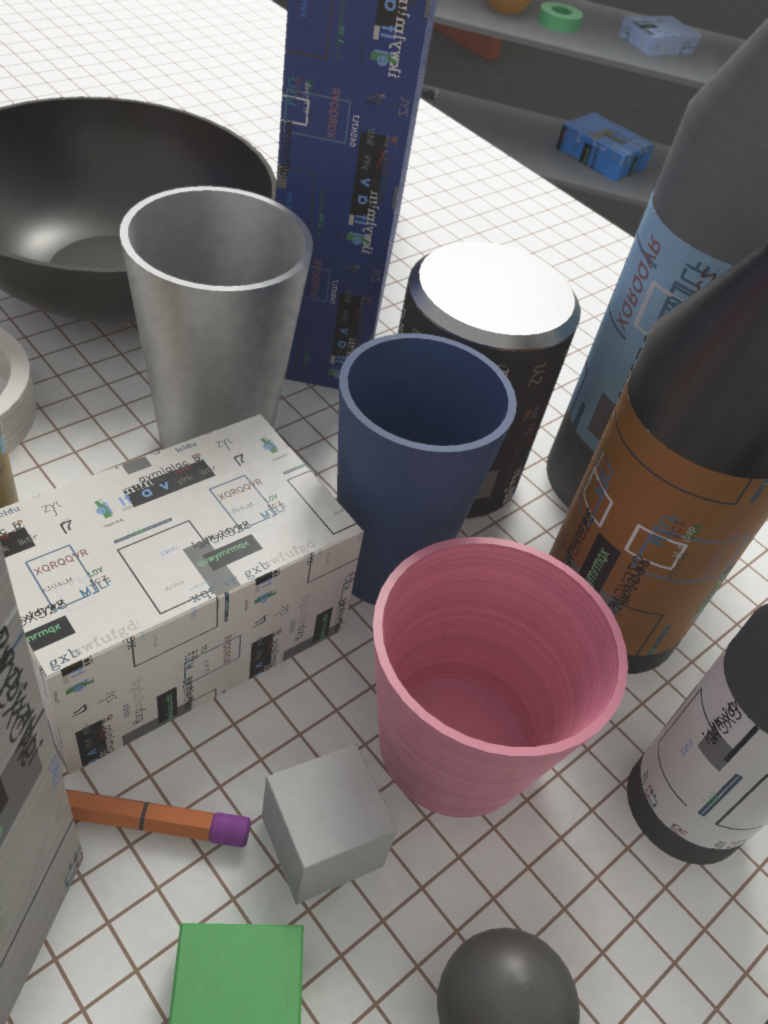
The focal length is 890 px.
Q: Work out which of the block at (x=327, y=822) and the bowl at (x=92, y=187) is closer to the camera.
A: the block
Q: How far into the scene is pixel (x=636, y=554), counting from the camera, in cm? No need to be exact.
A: about 33 centimeters
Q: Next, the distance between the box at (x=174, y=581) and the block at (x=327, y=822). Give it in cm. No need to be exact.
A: about 9 centimeters
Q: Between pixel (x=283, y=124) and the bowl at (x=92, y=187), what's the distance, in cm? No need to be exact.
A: about 22 centimeters
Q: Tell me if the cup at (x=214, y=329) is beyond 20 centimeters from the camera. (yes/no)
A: yes
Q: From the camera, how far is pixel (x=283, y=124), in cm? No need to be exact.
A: about 38 centimeters
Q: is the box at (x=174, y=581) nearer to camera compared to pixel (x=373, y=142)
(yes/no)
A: yes
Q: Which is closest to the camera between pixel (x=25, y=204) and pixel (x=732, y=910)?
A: pixel (x=732, y=910)
